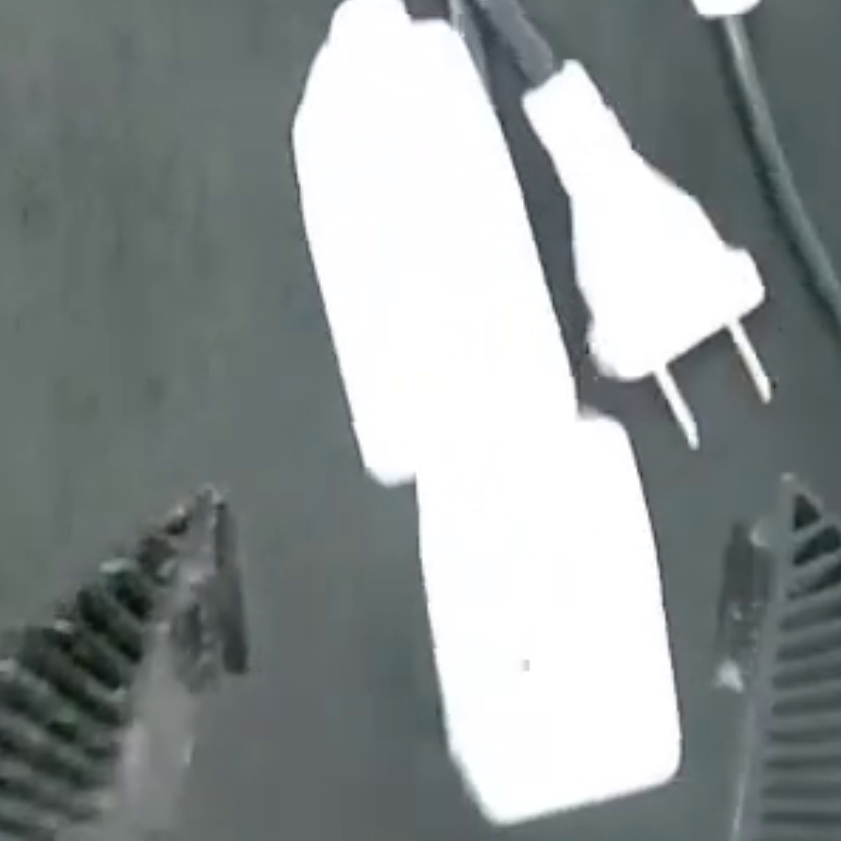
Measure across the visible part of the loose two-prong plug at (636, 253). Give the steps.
Physical size ≈ 2.1 cm
Opposite edges: (583, 302), (694, 201)
Apparent size = √((694 - 583)² + (302 - 201)²) = 150 px
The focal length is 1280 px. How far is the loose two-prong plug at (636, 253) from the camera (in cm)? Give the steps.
Depth = focal length · physical size / apparent size = 1280 · 2.1 / 150 = 17.9 cm
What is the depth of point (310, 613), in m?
0.191
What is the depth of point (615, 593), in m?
0.193
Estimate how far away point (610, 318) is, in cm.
18.7
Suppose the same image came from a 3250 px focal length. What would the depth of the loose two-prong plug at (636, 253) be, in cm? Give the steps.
Depth = focal length · physical size / apparent size = 3250 · 2.1 / 150 = 45.5 cm
